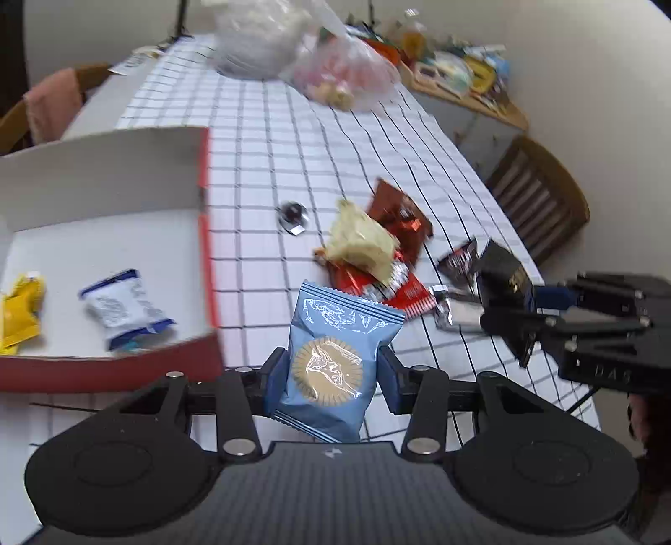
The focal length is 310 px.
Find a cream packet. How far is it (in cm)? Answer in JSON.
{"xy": [361, 245], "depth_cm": 27.5}
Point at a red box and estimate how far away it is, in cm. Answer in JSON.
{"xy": [206, 235], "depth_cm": 18.9}
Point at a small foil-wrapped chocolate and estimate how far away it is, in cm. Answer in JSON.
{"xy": [293, 216], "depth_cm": 35.6}
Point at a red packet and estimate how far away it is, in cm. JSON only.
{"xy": [402, 288], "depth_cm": 31.1}
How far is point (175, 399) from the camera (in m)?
0.076
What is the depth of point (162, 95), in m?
0.459
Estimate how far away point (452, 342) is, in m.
0.323
